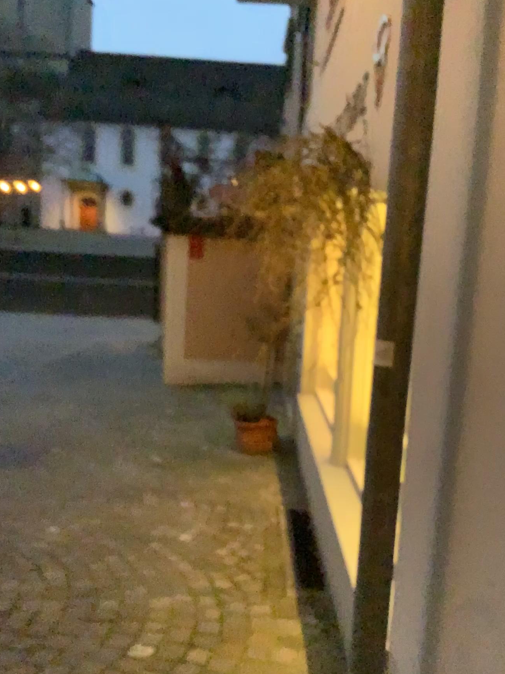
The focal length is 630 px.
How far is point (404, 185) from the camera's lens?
1.21 meters

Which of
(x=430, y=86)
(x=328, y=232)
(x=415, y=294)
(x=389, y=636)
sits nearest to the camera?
(x=430, y=86)

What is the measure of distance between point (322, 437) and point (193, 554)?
35.0 inches

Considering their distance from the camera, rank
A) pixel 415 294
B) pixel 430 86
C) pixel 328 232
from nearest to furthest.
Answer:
1. pixel 430 86
2. pixel 415 294
3. pixel 328 232

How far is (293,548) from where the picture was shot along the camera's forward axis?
129 inches

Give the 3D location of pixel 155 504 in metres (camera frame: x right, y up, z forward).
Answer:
(-0.61, -1.06, 4.01)

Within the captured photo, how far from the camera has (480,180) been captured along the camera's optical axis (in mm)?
1188

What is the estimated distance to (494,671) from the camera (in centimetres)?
97

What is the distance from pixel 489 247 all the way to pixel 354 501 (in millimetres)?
1787

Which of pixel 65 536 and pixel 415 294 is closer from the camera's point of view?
pixel 415 294

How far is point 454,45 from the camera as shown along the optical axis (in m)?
1.37

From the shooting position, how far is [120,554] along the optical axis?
3272mm

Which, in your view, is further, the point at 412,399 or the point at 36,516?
the point at 36,516

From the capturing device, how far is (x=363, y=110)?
2821 millimetres

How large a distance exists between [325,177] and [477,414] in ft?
3.92

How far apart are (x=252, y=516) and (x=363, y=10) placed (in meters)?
2.75

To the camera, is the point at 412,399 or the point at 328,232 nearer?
the point at 412,399

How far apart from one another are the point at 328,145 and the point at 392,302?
1.12 meters

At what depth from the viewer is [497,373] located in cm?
102

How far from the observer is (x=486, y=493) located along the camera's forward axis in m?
1.03

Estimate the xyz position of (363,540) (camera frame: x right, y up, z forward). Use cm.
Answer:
(22, -40, 127)

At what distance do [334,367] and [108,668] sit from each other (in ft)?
5.09

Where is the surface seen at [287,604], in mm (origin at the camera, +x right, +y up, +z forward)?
(150, -1150, 2731)
